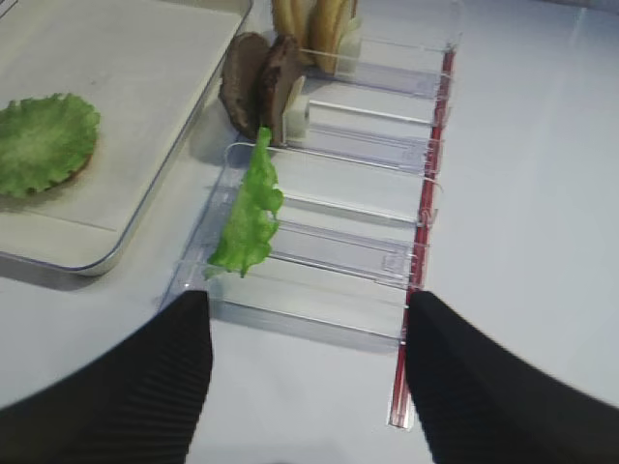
[request] What planar nudge makes the fingers point straight at the red strip located at (400,398)? Roughly is fine. Reply in plain English.
[reply] Adjust 61mm right and 163mm down.
[request] Report the distance the red strip located at (400,398) lies ahead of the fingertips along the gripper's heading. Roughly is fine. Reply in plain English.
[reply] 147mm in the pointing direction.
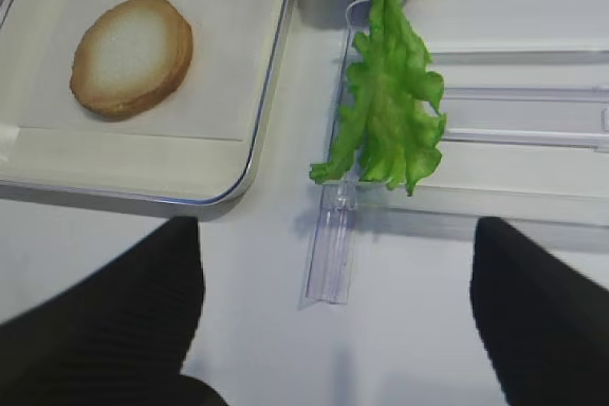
[request] Report the distance the lettuce located at (388,125) lies ahead of the fingertips along the gripper's heading. Roughly is fine. Reply in plain English.
[reply] 140mm in the pointing direction.
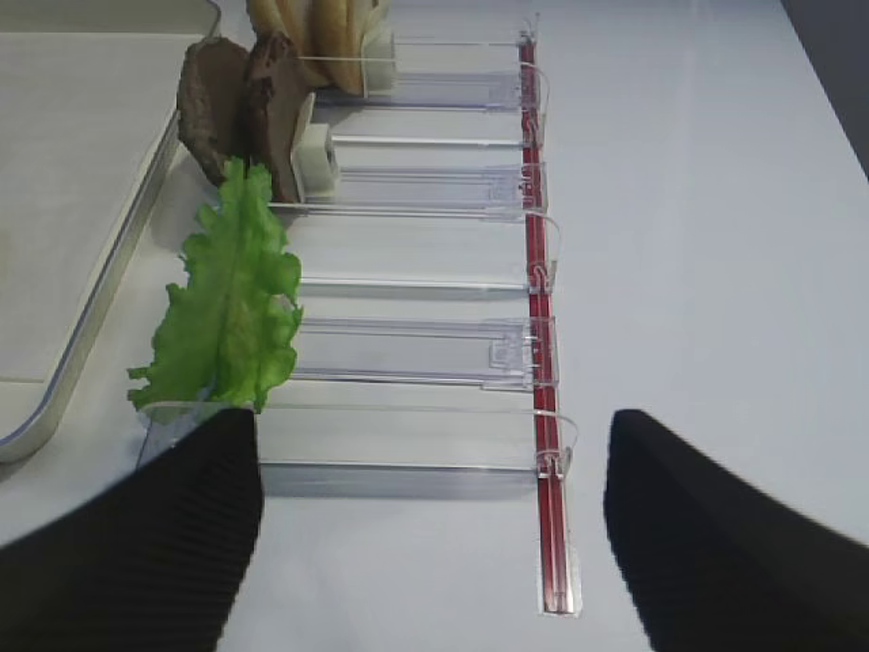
[request] Report the distance the red strip located at (550,488) lies ahead of the fingertips along the gripper's heading. Roughly is fine. Reply in plain English.
[reply] 139mm in the pointing direction.
